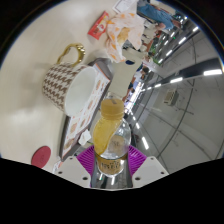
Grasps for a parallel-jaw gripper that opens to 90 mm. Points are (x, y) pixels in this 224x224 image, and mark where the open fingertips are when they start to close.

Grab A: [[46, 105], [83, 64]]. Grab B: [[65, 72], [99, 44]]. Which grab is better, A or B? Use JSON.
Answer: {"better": "A", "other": "finger_hits_object"}

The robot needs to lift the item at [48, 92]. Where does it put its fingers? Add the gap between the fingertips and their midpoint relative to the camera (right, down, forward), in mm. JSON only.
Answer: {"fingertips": [[51, 109], [82, 63]], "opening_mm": 90, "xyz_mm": [-71, -42, 115]}

